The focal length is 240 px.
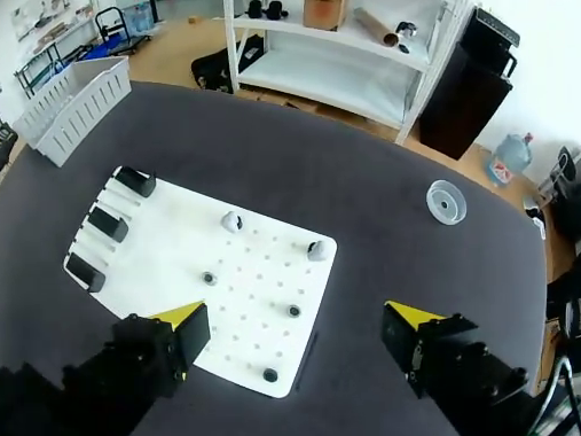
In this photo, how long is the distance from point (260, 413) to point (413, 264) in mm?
213

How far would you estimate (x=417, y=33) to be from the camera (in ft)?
3.338

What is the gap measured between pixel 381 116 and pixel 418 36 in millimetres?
646

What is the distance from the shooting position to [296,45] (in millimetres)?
1493

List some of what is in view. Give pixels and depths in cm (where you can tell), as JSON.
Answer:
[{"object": "small round dish", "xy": [447, 200], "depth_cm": 27.3}, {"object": "board", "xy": [180, 241], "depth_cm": 22.6}, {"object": "white slatted box", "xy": [76, 103]}]

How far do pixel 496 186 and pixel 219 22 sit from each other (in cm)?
358.3

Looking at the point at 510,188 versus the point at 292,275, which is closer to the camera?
the point at 292,275

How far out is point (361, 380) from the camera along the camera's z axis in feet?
0.585

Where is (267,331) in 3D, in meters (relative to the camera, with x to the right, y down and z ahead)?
(-0.021, 0.097, 0.193)

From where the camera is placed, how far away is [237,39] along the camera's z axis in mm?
1540

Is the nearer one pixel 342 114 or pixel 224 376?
pixel 224 376

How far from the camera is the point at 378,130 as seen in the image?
1406mm

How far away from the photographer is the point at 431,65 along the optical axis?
0.830 m

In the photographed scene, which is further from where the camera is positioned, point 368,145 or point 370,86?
point 370,86

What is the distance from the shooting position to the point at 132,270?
20.8 cm

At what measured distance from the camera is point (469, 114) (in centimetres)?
102.0

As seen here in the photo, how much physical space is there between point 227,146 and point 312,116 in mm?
129

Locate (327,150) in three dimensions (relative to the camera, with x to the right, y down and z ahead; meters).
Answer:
(0.046, -0.085, 0.298)
